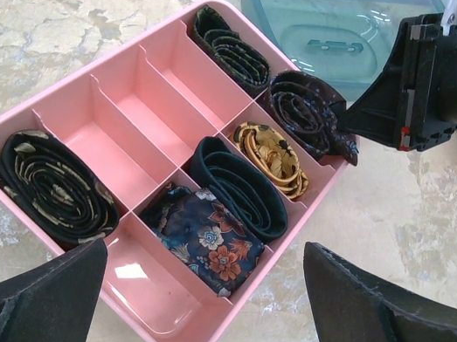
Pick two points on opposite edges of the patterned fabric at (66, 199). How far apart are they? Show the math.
Real span ~ 10.4 cm
Edge pixels: (7, 141), (103, 236)
Apparent span = sqrt((103 - 7)**2 + (236 - 141)**2) = 135 px
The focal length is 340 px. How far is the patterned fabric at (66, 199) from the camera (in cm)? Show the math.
Depth = focal length * real span / apparent span = 340 * 10.4 / 135 = 26.2 cm
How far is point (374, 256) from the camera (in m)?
0.43
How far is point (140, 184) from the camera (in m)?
0.36
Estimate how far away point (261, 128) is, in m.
0.35
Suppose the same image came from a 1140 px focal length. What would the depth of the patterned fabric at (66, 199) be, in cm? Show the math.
Depth = focal length * real span / apparent span = 1140 * 10.4 / 135 = 87.8 cm
